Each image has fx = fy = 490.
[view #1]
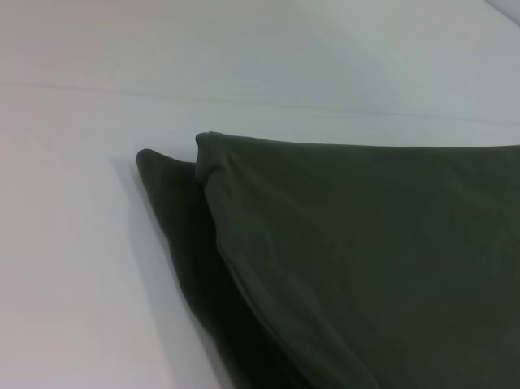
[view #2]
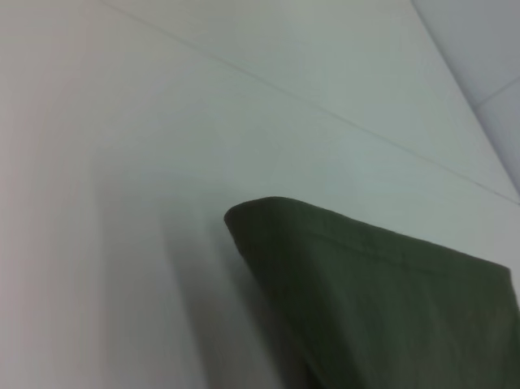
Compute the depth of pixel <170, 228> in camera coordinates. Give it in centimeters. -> 24.3 cm.
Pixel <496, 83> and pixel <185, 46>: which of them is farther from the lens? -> Pixel <496, 83>.
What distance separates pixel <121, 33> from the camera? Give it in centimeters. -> 29.9 cm.
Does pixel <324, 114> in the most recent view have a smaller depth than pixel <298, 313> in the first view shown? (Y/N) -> N.
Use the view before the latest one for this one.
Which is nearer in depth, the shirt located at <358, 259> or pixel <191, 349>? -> Pixel <191, 349>.
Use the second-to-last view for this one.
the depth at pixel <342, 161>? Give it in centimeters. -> 38.6 cm.
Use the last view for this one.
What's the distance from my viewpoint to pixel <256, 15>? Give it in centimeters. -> 45.2 cm.
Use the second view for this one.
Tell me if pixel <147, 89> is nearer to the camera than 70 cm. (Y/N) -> Y.
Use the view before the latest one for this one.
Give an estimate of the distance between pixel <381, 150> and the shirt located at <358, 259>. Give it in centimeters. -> 14.6 cm.
